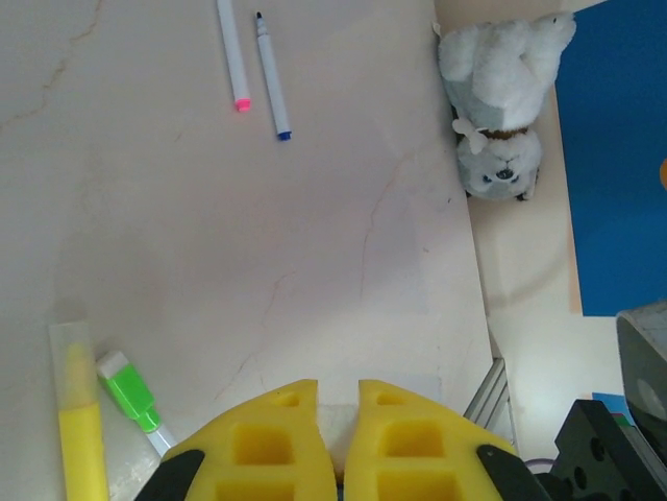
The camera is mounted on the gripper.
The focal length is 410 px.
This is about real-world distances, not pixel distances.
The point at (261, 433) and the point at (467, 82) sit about 54 centimetres from each other.
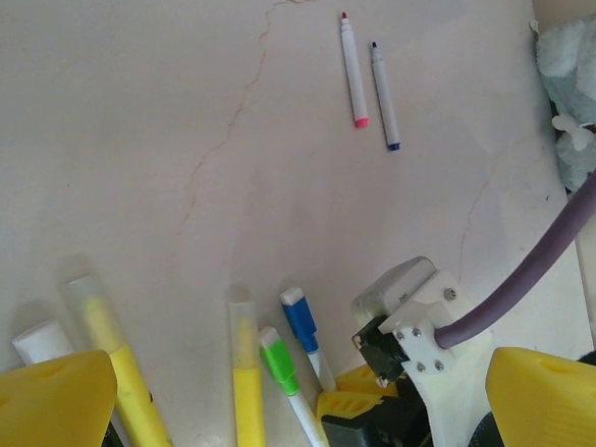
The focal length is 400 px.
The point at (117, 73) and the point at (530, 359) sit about 21 centimetres from each other.
